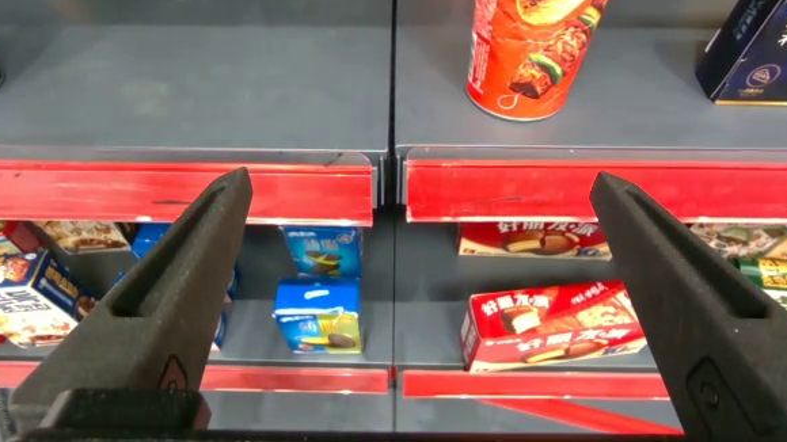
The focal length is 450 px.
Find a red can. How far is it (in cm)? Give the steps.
Location: (538, 35)
Endpoints: (472, 29), (591, 39)
Size in pixels = √((591 − 472)² + (39 − 29)²) = 119 px
True size ≈ 6.6 cm
Depth = focal length × true size / size in pixels = 450 × 6.6 / 119 = 25.0 cm
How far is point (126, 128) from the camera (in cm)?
28.8
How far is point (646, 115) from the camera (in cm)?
28.1
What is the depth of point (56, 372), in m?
0.066
